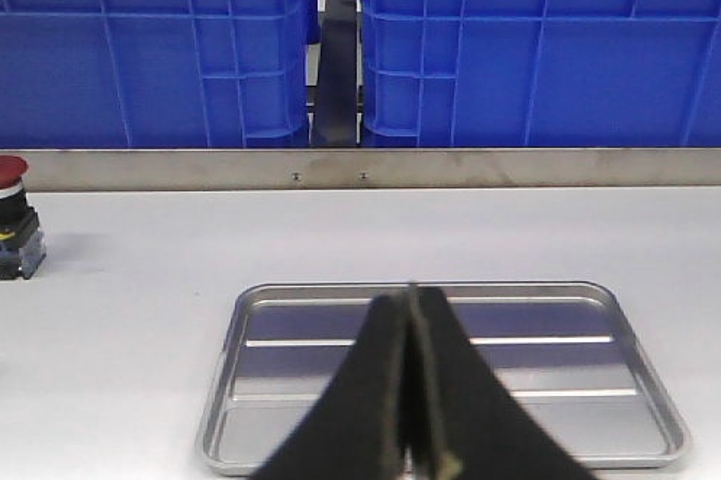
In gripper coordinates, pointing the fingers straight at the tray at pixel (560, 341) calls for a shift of 3.6 inches right and 7.0 inches down.
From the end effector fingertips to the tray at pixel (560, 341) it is 12.6 inches.
